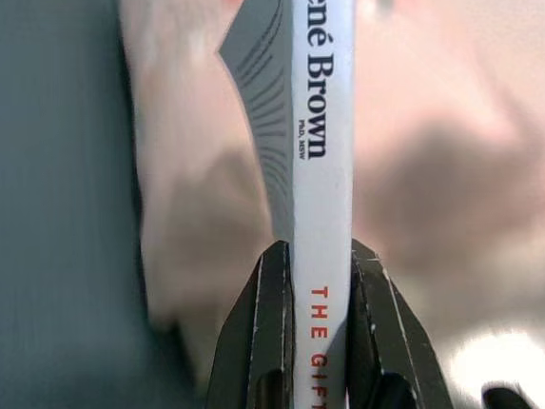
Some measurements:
Prompt: Please estimate how far pixel <333, 1> lies from the book at <321, 174>. (in mm) No need to be exact.
Response: 30 millimeters.

Prompt: between pixel <31, 393> and the book at <321, 174> which is further from camera
Response: Pixel <31, 393>.

Prompt: Which of pixel <333, 1> and pixel <482, 146> is at the greater distance from the camera?
Response: Pixel <482, 146>.

Prompt: From where the camera sits, does pixel <293, 71> lie nearer than pixel <39, 380>? (Y/N)
Response: Y.

Prompt: Is pixel <295, 125> more distant from the camera than 180 millimeters? (Y/N)
Response: N.

Prompt: what is distance of pixel <324, 324> to the camera
(in mm) No need to be exact.
Response: 77 millimeters.

Prompt: How far is pixel <324, 324> from pixel <295, 125> (mm)? No need to be exact.
Response: 39 millimeters.

